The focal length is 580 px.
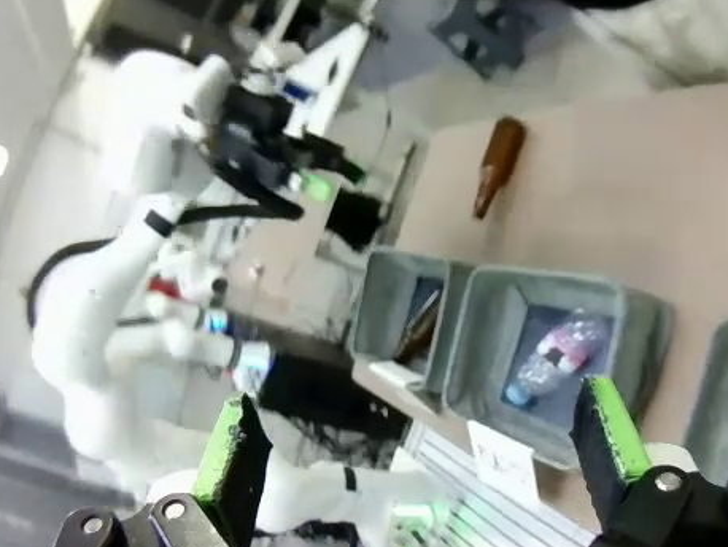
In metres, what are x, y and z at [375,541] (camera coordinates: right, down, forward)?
(0.018, 0.533, 1.070)

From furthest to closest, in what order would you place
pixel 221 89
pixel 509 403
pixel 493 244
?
pixel 493 244
pixel 509 403
pixel 221 89

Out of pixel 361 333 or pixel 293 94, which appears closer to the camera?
pixel 361 333

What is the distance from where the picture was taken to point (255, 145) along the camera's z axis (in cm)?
61.2

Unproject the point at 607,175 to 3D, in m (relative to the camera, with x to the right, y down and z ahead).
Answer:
(0.356, -0.143, 0.786)

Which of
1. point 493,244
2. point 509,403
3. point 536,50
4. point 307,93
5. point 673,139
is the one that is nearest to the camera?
point 673,139

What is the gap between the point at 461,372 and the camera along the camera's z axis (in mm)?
831

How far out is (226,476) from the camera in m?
0.12

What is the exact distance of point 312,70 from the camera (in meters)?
2.42

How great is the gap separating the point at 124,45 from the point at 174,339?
182.97 inches

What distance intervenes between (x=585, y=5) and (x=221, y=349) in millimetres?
1730

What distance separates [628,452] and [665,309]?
59.9 centimetres

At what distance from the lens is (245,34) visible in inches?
210.54

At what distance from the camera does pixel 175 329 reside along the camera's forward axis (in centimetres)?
202.4

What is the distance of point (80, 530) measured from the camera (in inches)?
3.91

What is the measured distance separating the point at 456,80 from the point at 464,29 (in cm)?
78.8

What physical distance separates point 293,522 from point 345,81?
1.55 metres

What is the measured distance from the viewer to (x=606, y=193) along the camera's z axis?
2.557ft

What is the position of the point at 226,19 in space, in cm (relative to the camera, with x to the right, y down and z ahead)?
(-152.9, -274.2, 577.8)

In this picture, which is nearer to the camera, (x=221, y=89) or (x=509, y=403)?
(x=221, y=89)

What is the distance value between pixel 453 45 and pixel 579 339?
7.183 feet

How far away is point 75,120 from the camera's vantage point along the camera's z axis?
5239 millimetres

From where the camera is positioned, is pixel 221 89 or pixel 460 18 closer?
pixel 221 89
